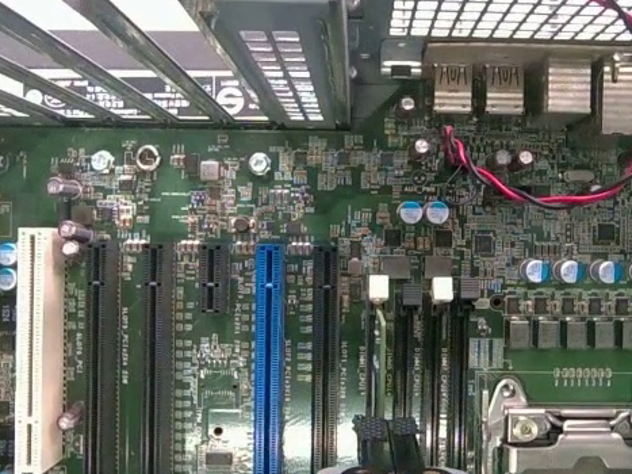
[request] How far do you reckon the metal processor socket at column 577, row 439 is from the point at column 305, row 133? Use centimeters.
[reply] 14.9 centimeters
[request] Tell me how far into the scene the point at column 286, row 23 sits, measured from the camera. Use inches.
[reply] 3.9 inches
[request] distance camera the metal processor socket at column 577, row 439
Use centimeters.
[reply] 18.4 centimeters
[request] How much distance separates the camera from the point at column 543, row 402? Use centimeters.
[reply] 19.1 centimeters
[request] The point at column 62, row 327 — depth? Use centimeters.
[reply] 20.3 centimeters
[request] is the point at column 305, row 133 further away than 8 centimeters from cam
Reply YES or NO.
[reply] YES
